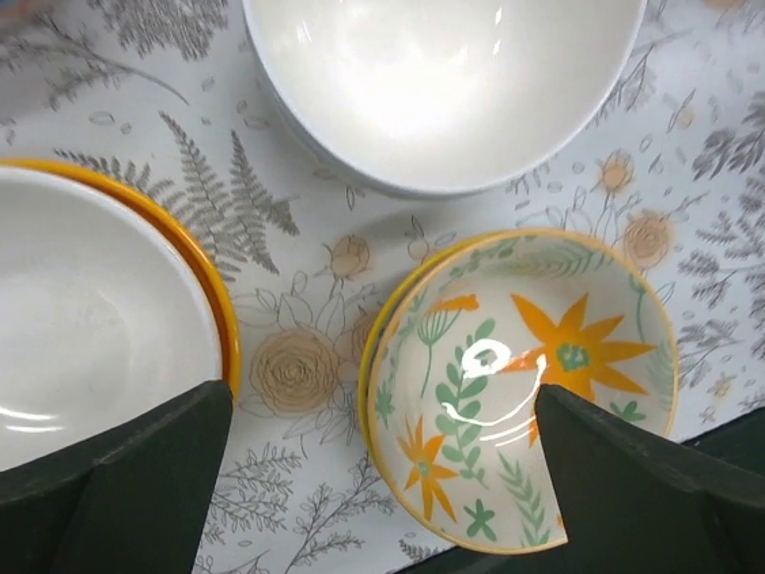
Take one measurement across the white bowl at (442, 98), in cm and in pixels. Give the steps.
Actual size ≈ 10.0 cm
Opposite edges: (277, 98), (603, 98)
Size in pixels = 603 - 277 = 326 px
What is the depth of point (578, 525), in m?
0.12
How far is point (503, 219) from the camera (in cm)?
25.2
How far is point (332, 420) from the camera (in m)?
0.25
